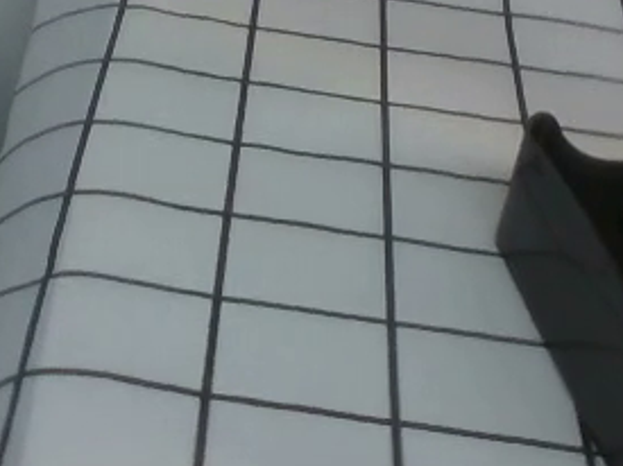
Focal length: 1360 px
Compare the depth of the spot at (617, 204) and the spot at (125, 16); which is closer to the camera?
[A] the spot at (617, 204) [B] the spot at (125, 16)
A

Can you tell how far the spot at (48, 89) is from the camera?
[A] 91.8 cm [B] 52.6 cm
B

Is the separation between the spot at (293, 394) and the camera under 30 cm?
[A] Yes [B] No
B

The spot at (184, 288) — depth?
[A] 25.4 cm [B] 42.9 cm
B

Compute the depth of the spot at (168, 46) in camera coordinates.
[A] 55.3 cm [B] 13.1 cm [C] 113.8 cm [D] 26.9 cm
A

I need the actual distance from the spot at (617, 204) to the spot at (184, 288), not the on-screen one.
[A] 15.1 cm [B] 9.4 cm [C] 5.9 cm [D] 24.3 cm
A

